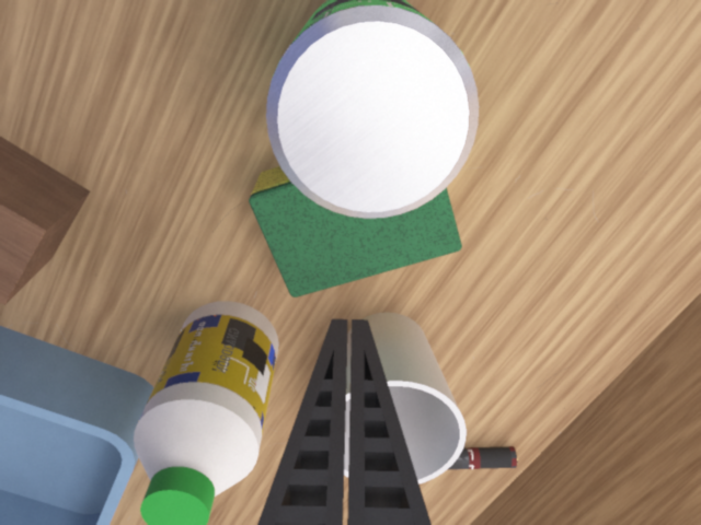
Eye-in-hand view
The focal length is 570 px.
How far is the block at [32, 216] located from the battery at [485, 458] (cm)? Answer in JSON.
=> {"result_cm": 31.5}
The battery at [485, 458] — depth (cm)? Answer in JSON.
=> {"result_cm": 39.2}
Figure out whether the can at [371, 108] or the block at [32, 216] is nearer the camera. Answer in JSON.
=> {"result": "can"}
